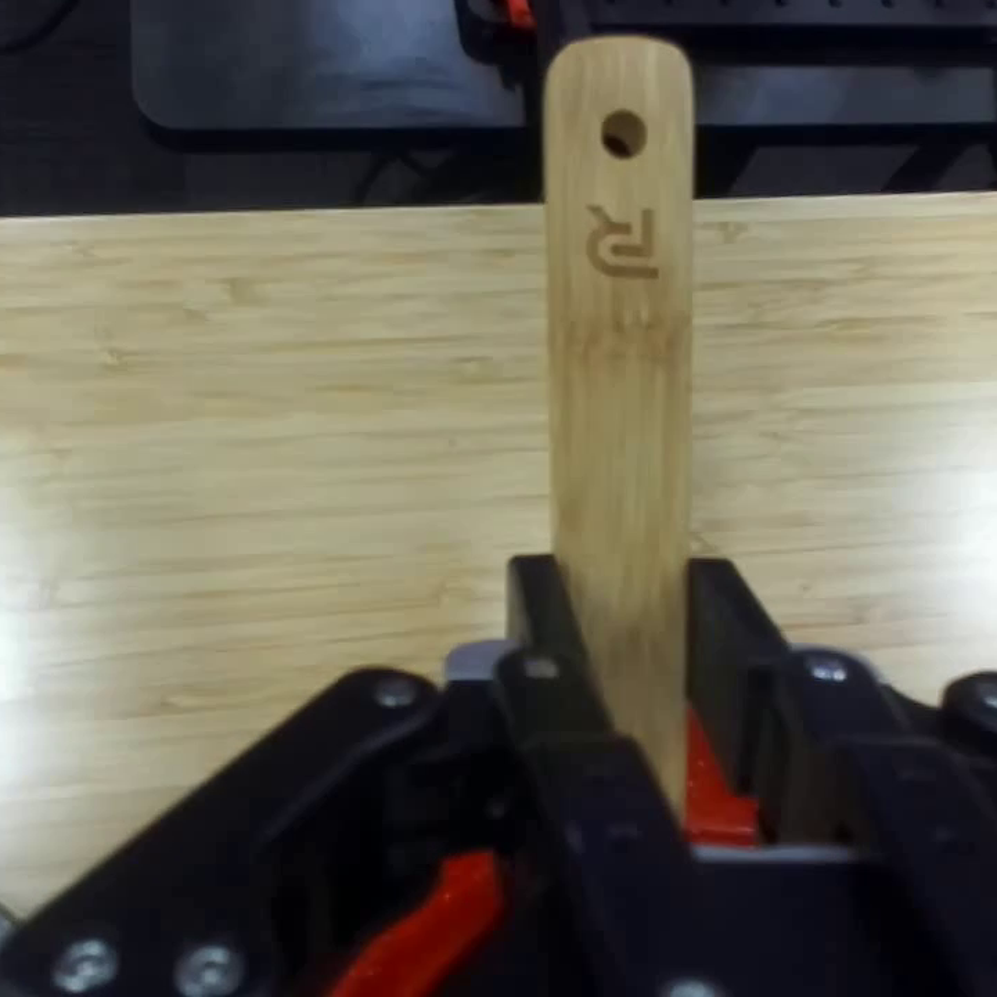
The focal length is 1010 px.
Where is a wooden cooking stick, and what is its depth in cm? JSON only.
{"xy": [618, 78], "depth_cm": 15.1}
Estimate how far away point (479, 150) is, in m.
0.43
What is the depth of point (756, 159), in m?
0.48
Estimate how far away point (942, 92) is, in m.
0.45
